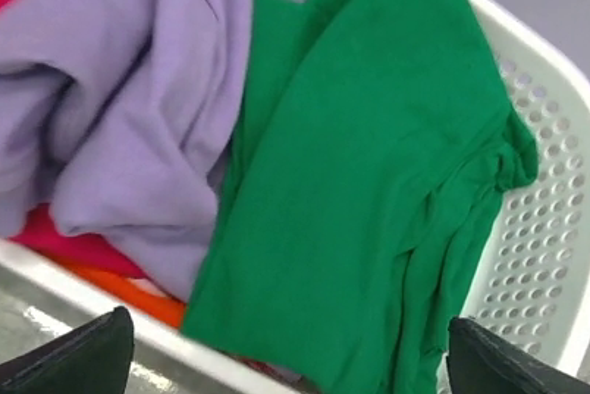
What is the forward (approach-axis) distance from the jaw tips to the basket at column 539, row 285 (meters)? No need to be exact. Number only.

0.11

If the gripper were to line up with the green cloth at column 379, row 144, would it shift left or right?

right

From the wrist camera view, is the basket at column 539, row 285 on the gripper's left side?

no

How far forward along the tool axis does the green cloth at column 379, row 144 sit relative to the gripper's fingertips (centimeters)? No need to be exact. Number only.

15

